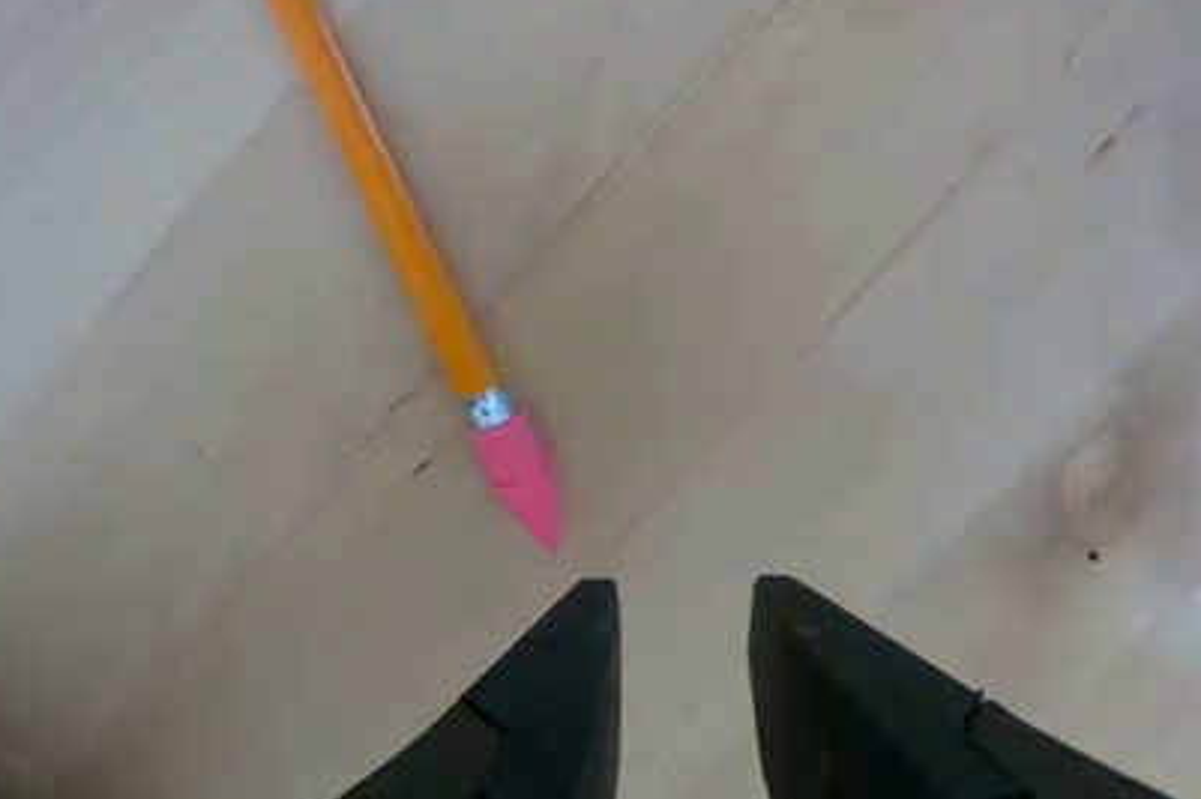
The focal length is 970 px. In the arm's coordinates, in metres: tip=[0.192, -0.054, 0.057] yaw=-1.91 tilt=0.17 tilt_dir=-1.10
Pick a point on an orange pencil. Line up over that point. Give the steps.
Orange pencil: pixel (510, 450)
Spot straight below the gripper: (603, 484)
Gap right in the picture ≈ -0.017 m
Gap up in the picture ≈ 0.008 m
Picture right, in the arm's axes = (cos(yaw), sin(yaw)) = (cos(-1.91), sin(-1.91)) = (-0.333, -0.943)
Picture up, in the arm's axes = (-sin(yaw), cos(yaw)) = (0.943, -0.333)
Move = gap right × picture right + gap up × picture up = -0.017 × (-0.333, -0.943) + 0.008 × (0.943, -0.333) = (0.013, 0.013) m
Target = tip + move = (0.192, -0.054) + (0.013, 0.013) = (0.205, -0.041) m
Distance to move = √(0.013² + 0.013²) = 0.018 m
Lined up to begin with (within 0.02 m)? 0.018 < 0.02, so yes
